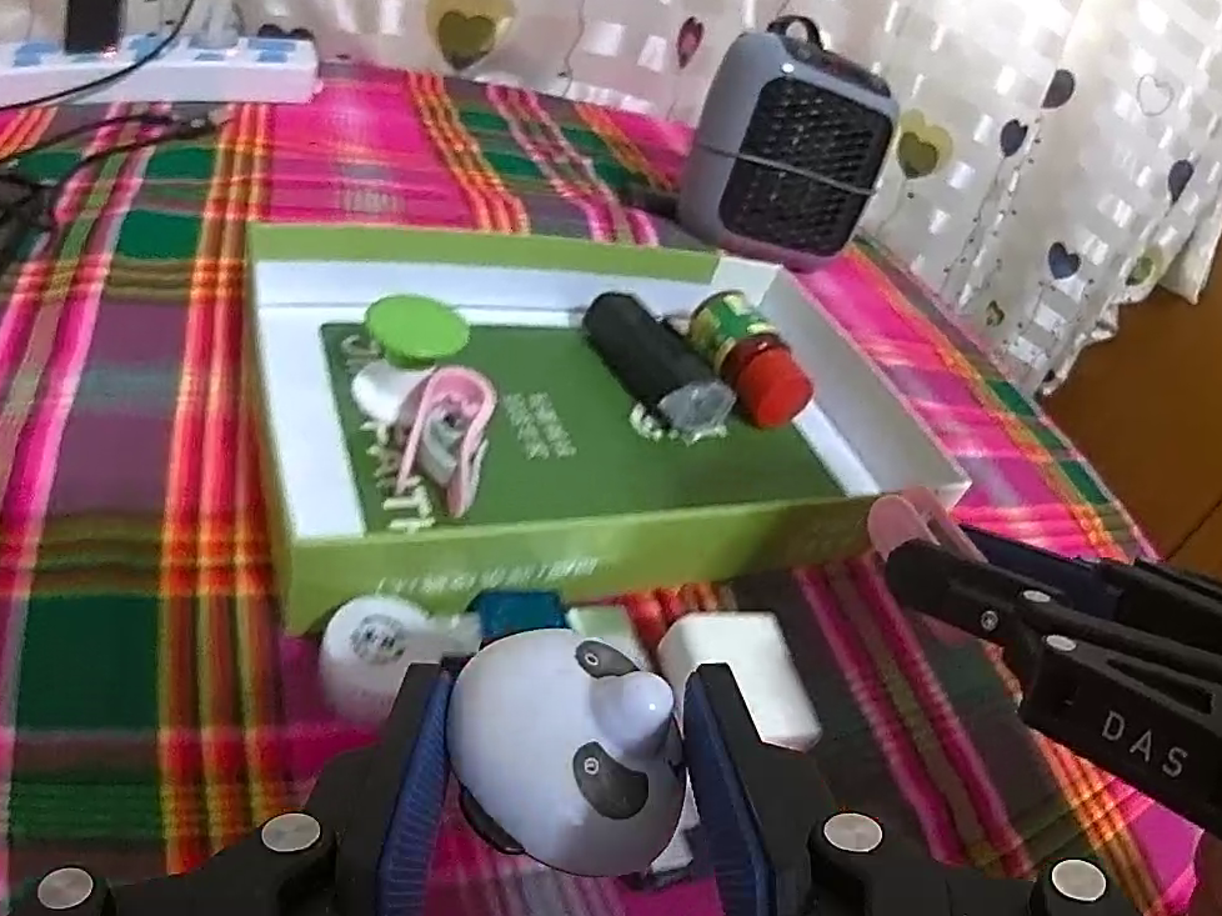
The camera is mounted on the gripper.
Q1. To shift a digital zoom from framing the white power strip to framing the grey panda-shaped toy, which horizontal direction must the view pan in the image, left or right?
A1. right

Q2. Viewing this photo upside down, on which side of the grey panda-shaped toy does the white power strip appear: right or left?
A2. right

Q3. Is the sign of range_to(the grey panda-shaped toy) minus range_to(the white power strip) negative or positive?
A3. negative

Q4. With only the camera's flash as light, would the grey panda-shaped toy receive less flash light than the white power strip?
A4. no

